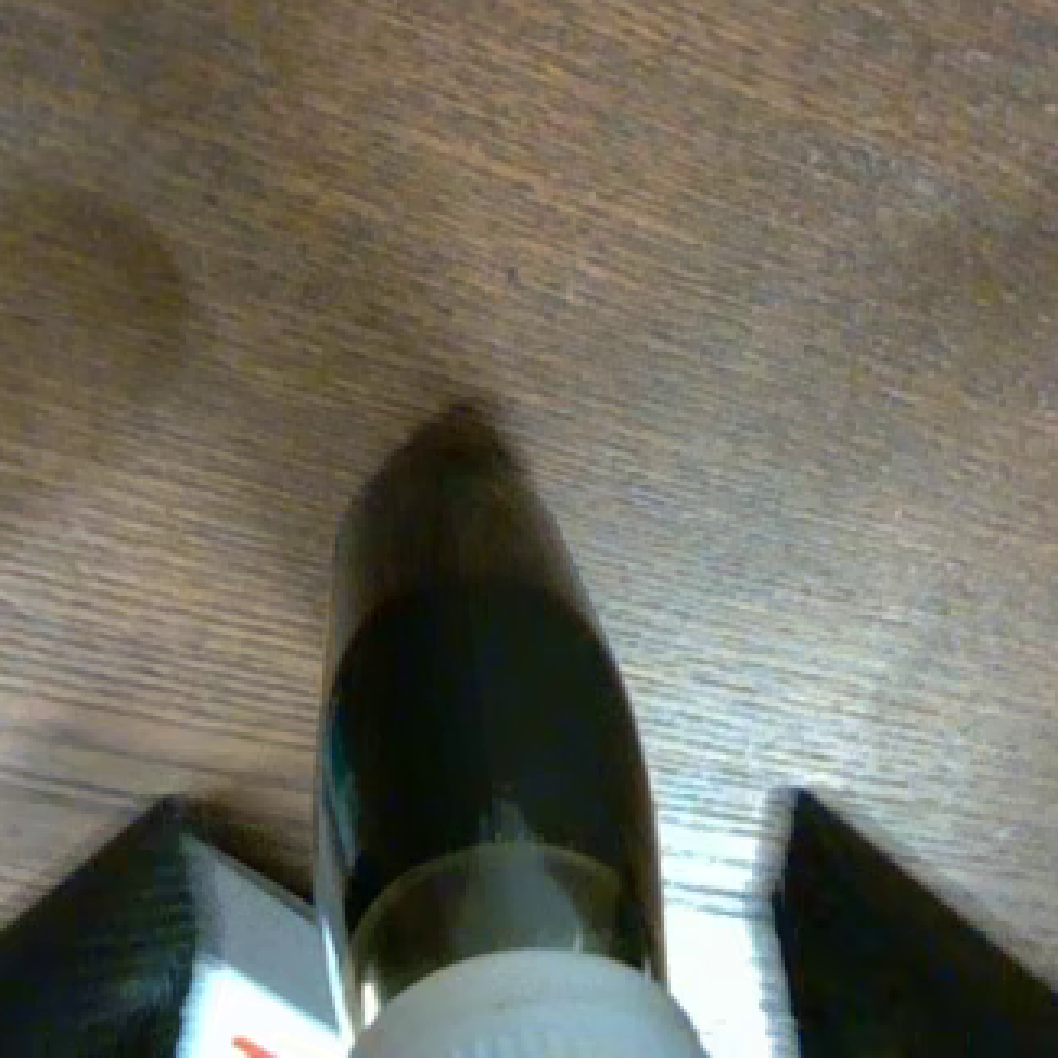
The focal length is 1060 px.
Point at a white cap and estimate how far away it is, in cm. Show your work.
Position in the image: (532, 1004)
Edges: (389, 1004), (675, 1004)
Apparent span = 675 − 389 = 286 px
Real span ≈ 2.0 cm
Depth = focal length × real span / apparent span = 1060 × 2.0 / 286 = 7.4 cm
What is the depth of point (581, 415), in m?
0.160
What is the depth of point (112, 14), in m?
0.137
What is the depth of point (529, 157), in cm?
14.8
